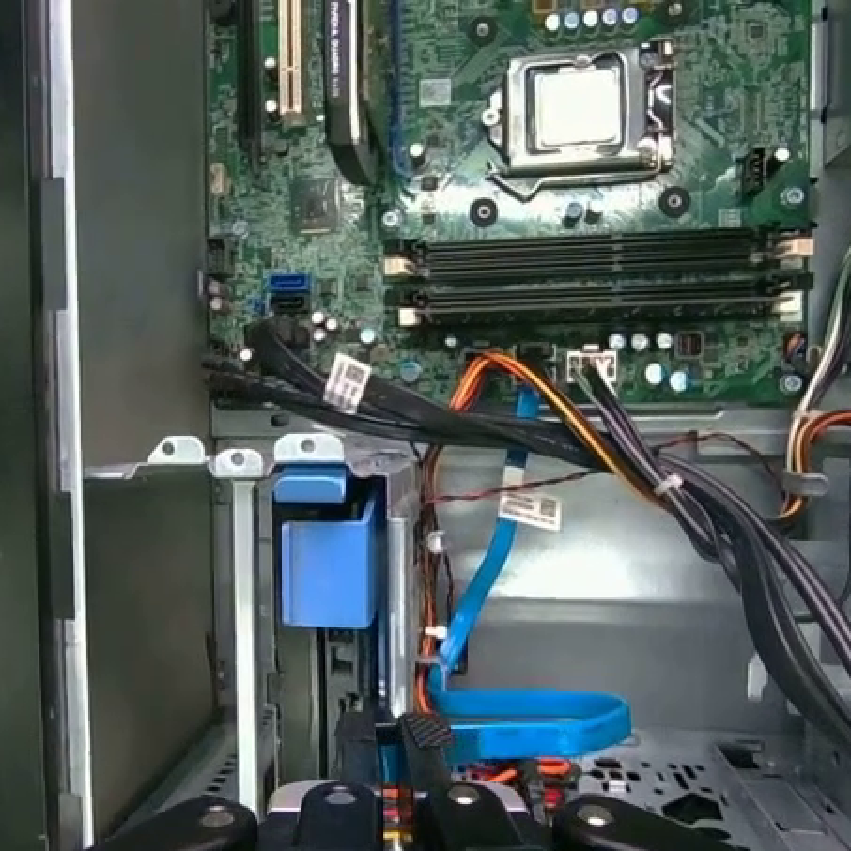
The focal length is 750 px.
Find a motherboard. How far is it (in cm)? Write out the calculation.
Position in the image: (557, 183)
Edge pixels: (209, 202), (810, 202)
Size in pixels = 810 − 209 = 601 px
True size ≈ 24.6 cm
Distance = focal length × true size / size in pixels = 750 × 24.6 / 601 = 30.7 cm
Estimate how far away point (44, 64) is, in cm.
18.0
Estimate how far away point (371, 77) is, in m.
0.25
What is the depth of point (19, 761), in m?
0.18
